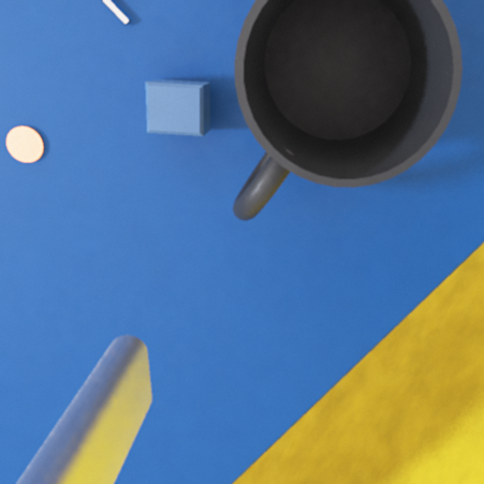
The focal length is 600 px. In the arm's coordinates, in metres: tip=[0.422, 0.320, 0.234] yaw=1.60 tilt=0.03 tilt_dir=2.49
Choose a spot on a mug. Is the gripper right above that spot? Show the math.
Mug: pixel (343, 90)
Going straight down, the gripper lands at: (334, 197)
Offset right in the image ≈ 0.004 m
Offset up in the image ≈ 0.055 m
Image right, in the arm's axes = (cos(yaw), sin(yaw)) = (cos(1.60), sin(1.60)) = (-0.029, 1.000)
Image up, in the arm's axes = (-sin(yaw), cos(yaw)) = (-1.000, -0.029)
Move = offset right * image right + offset up * image up = 0.004 * (-0.029, 1.000) + 0.055 * (-1.000, -0.029) = (-0.055, 0.002) m
New position = tip + move = (0.422, 0.320) + (-0.055, 0.002) = (0.367, 0.322) m
Distance to move = sqrt((-0.055)^2 + 0.002^2) = 0.055 m
Lined up (within 0.02 m)? 0.055 >= 0.02, so no
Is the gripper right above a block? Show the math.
Block: pixel (178, 107)
Going straight down, the gripper lands at: (334, 197)
Offset right in the image ≈ -0.074 m
Offset up in the image ≈ 0.047 m
Image right, in the arm's axes = (cos(yaw), sin(yaw)) = (cos(1.60), sin(1.60)) = (-0.029, 1.000)
Image up, in the arm's axes = (-sin(yaw), cos(yaw)) = (-1.000, -0.029)
Move = offset right * image right + offset up * image up = -0.074 * (-0.029, 1.000) + 0.047 * (-1.000, -0.029) = (-0.045, -0.075) m
New position = tip + move = (0.422, 0.320) + (-0.045, -0.075) = (0.377, 0.245) m
Distance to move = sqrt((-0.045)^2 + (-0.075)^2) = 0.087 m
Lined up (within 0.02 m)? 0.087 >= 0.02, so no
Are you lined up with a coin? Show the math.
Coin: pixel (25, 144)
Going straight down, the gripper lands at: (334, 197)
Offset right in the image ≈ -0.155 m
Offset up in the image ≈ 0.026 m
Image right, in the arm's axes = (cos(yaw), sin(yaw)) = (cos(1.60), sin(1.60)) = (-0.029, 1.000)
Image up, in the arm's axes = (-sin(yaw), cos(yaw)) = (-1.000, -0.029)
Move = offset right * image right + offset up * image up = -0.155 * (-0.029, 1.000) + 0.026 * (-1.000, -0.029) = (-0.022, -0.156) m
New position = tip + move = (0.422, 0.320) + (-0.022, -0.156) = (0.400, 0.164) m
Distance to move = sqrt((-0.022)^2 + (-0.156)^2) = 0.158 m
Lined up (within 0.02 m)? 0.158 >= 0.02, so no
